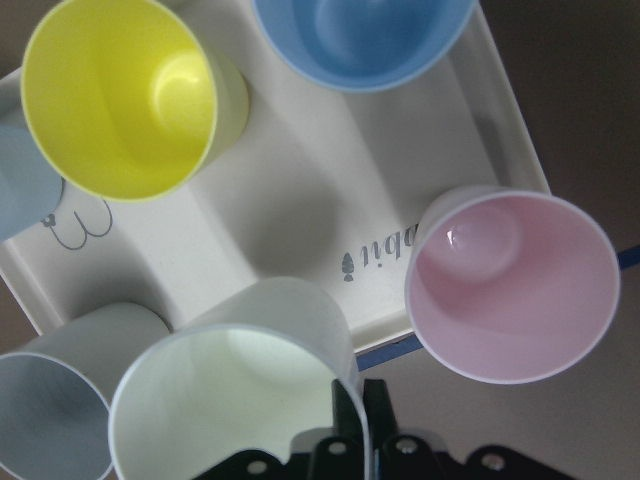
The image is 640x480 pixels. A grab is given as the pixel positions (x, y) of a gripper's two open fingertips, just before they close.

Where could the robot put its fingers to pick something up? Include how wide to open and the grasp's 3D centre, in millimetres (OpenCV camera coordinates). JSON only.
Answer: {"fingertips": [[398, 290], [564, 191]], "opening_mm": 90, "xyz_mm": [74, 2, 224]}

